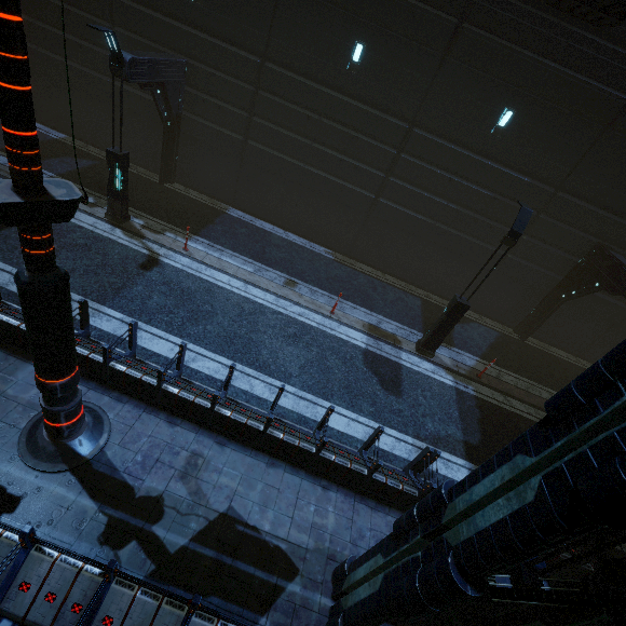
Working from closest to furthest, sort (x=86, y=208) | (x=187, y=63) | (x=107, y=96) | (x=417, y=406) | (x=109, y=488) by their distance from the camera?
1. (x=109, y=488)
2. (x=417, y=406)
3. (x=86, y=208)
4. (x=187, y=63)
5. (x=107, y=96)

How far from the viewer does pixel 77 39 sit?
13419 mm

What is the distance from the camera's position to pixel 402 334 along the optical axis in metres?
13.1

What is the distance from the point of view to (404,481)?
288 inches

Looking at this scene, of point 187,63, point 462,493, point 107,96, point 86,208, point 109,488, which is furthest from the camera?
point 107,96

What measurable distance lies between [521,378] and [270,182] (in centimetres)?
1315

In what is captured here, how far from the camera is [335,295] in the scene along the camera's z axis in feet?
44.3

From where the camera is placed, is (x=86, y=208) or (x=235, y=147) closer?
(x=86, y=208)

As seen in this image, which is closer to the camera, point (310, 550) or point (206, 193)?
point (310, 550)

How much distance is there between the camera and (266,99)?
43.3ft

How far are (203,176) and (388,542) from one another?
51.0 ft

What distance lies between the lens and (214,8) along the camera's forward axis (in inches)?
475

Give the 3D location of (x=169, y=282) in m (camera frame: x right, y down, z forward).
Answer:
(-4.52, -0.98, 10.82)

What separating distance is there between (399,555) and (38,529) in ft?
18.4

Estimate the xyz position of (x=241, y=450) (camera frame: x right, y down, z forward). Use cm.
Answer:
(-158, 301, 762)

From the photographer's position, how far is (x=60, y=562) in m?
4.79

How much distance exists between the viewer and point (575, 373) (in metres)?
15.4

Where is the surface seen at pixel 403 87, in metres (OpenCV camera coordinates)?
(3.22, -8.07, 12.27)

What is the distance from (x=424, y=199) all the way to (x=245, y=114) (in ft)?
26.2

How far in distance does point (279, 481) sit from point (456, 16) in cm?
1453

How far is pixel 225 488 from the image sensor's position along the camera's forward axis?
693cm

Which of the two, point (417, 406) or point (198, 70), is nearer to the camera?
point (417, 406)

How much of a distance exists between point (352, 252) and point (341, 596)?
12.9 metres
